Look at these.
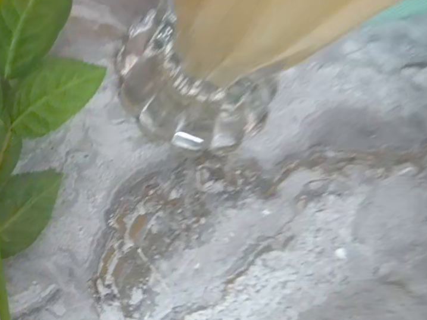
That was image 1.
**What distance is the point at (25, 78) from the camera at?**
178 millimeters

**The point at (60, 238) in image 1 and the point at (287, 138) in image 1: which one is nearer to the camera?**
the point at (60, 238) in image 1

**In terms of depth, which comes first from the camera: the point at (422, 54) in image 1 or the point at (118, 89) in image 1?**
the point at (118, 89) in image 1

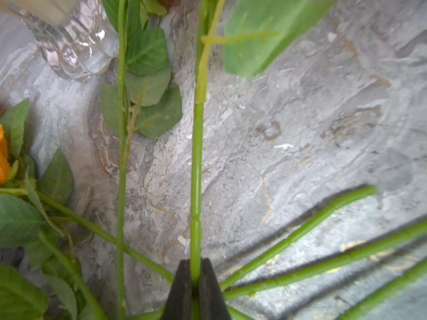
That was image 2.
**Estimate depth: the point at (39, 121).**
152 millimeters

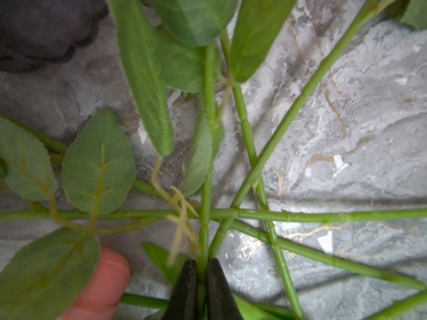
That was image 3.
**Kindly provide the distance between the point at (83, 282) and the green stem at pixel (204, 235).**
57 millimeters

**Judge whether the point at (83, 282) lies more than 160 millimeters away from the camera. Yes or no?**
no

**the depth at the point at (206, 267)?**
85 millimeters

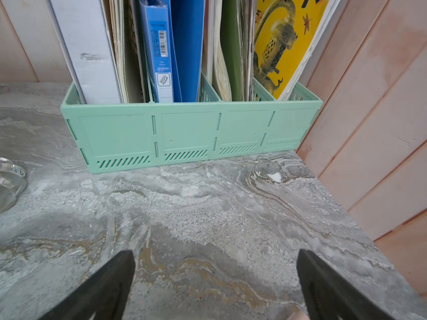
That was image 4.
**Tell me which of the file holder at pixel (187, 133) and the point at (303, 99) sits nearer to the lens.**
the file holder at pixel (187, 133)

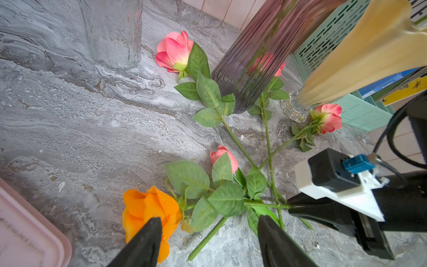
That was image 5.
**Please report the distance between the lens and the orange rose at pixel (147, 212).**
134 millimeters

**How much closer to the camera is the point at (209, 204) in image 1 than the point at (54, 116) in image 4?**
75 millimeters

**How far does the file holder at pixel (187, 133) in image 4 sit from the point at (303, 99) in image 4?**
202 millimeters

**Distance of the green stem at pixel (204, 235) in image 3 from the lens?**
88 millimeters

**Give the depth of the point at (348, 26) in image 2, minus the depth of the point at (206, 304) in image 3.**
56 millimeters

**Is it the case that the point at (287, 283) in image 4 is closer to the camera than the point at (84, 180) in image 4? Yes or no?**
yes

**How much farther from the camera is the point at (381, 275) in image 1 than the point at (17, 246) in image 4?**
83 millimeters

